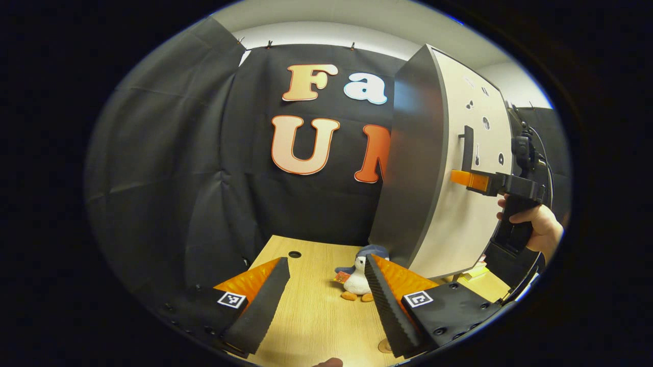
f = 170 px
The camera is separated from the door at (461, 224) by 12.4 inches.
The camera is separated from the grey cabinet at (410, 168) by 16.8 inches.
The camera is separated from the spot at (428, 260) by 13.2 inches.
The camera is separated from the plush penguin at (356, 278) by 16.6 inches.
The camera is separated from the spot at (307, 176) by 30.9 inches.
